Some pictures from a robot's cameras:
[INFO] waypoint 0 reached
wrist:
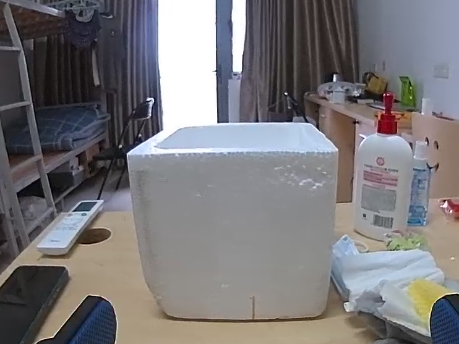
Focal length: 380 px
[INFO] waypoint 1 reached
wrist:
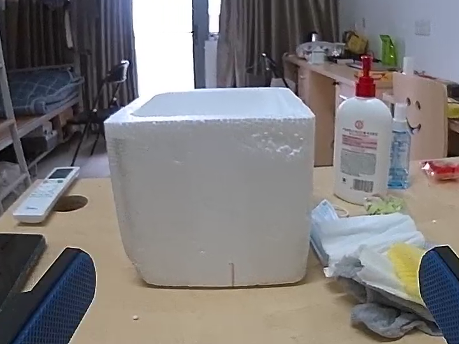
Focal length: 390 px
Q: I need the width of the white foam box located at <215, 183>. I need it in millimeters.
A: 168
